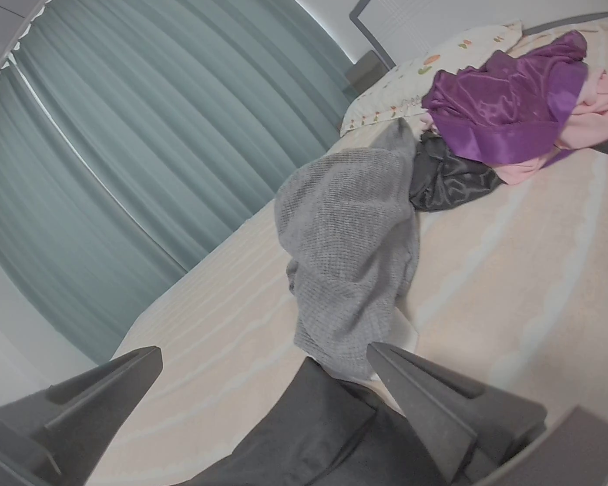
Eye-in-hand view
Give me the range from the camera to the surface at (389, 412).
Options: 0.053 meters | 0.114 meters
0.114 meters
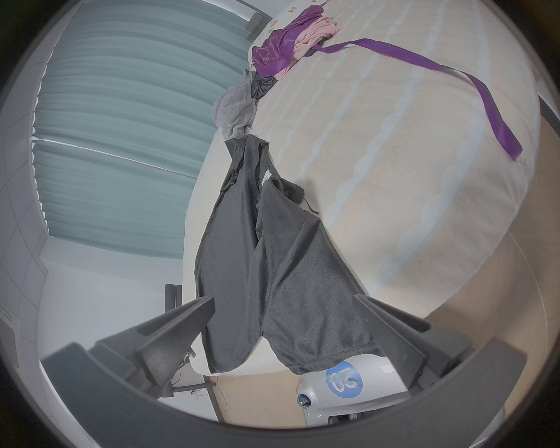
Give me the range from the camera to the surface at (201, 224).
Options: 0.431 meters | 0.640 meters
0.640 meters
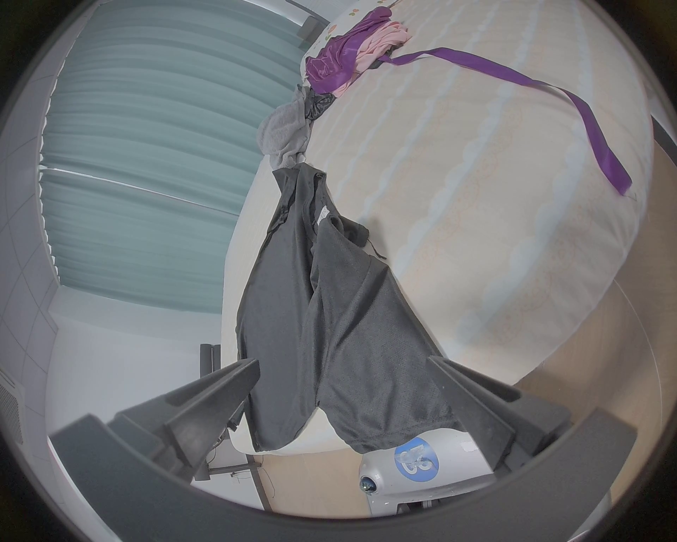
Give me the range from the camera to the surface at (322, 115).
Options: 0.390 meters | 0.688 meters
0.390 meters
